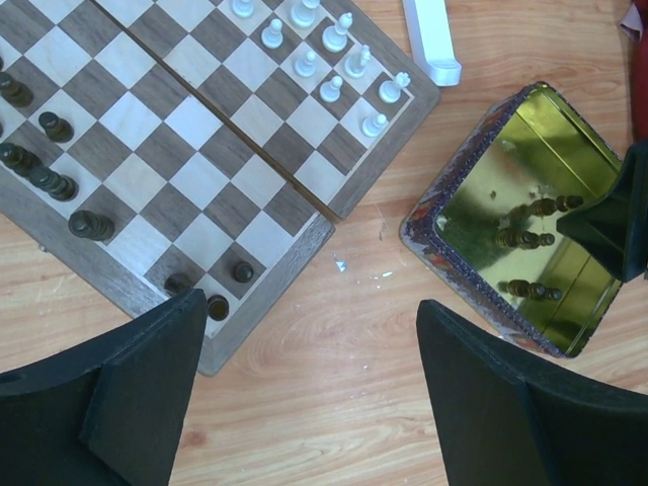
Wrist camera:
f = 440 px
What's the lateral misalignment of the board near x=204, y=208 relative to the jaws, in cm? Left 7.8 centimeters
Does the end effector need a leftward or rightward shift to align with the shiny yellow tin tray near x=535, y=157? Right
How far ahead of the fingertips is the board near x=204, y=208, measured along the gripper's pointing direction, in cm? 13.6 centimeters
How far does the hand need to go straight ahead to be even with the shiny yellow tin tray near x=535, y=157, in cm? 25.0 centimeters
